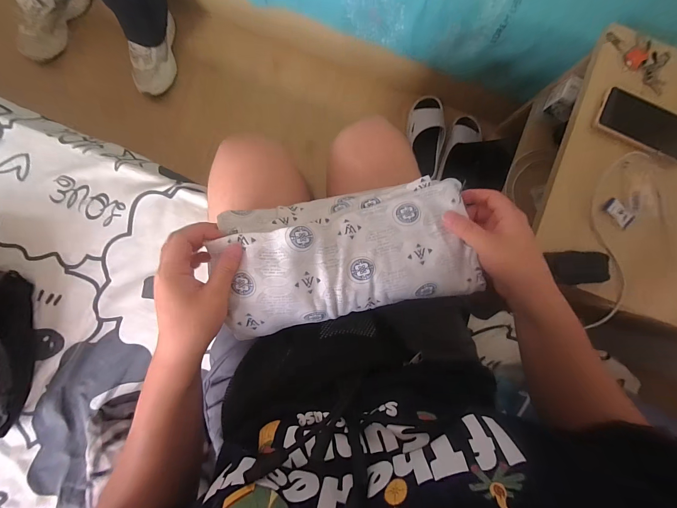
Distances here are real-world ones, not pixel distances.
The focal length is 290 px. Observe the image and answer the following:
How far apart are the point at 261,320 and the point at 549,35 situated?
2.791 ft

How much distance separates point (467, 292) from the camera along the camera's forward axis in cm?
33.5

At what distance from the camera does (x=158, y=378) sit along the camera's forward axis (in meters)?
0.266

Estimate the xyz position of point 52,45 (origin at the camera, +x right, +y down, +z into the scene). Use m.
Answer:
(-0.858, -0.625, 0.874)

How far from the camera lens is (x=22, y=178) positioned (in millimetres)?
542

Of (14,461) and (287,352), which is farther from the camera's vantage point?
(14,461)

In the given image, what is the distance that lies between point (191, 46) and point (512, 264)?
1.136 meters

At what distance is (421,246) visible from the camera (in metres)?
0.317

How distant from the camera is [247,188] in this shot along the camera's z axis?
386mm

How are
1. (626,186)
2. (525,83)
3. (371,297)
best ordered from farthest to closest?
(525,83)
(626,186)
(371,297)

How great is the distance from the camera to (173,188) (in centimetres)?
55.1

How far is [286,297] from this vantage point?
29.0 centimetres

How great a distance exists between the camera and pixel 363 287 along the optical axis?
305mm

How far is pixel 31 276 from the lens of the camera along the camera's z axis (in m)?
0.543

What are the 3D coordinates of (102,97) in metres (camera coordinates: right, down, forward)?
(-0.749, -0.496, 0.924)

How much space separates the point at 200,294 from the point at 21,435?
2.024ft

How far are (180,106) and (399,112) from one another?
27.53 inches

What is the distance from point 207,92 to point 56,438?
37.72 inches

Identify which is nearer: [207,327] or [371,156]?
[207,327]

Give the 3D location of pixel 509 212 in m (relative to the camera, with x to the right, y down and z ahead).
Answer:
(0.177, -0.043, 0.301)

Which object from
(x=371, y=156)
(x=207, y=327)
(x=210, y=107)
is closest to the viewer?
(x=207, y=327)

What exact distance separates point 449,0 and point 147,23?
78.9cm

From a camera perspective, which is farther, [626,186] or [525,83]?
[525,83]
